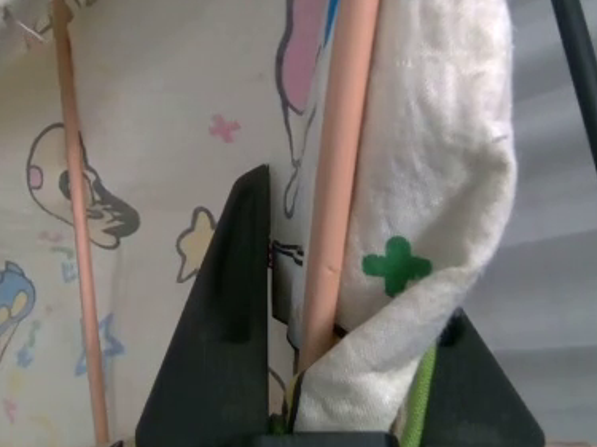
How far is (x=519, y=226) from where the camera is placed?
3.532 ft

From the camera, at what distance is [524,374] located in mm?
1049

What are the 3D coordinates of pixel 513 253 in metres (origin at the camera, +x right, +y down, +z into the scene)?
(0.429, 0.059, 1.081)

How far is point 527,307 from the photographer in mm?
1064

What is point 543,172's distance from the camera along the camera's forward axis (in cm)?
106.6

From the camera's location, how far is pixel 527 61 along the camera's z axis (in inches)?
42.56

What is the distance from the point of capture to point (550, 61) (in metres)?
1.06

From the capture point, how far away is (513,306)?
108.0 centimetres

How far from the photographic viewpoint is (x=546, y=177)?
1.06 meters

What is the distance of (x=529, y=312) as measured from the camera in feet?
3.48
